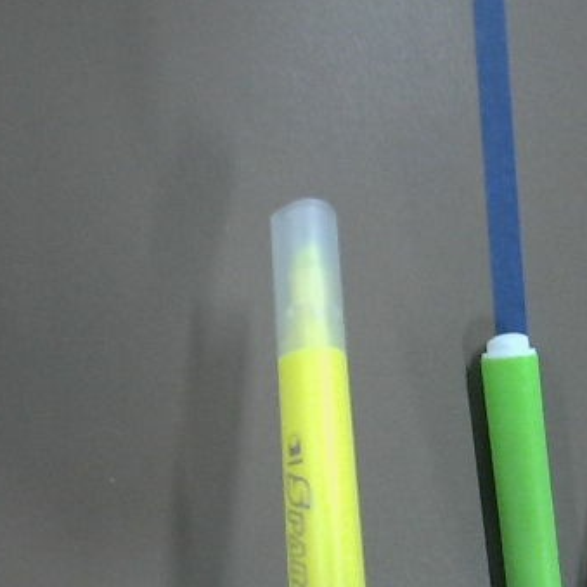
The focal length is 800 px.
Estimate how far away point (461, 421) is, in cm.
23.5
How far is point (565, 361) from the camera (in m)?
0.240
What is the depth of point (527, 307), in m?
0.237
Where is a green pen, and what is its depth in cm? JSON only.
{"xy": [511, 364], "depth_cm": 22.3}
